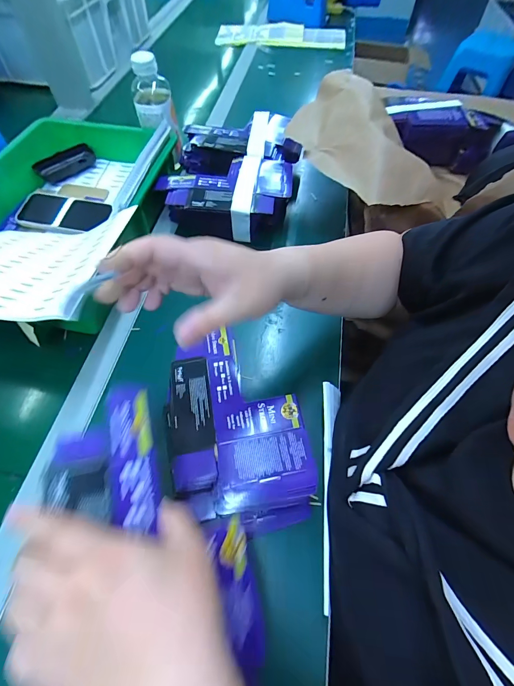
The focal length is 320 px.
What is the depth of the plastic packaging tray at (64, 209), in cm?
54.5
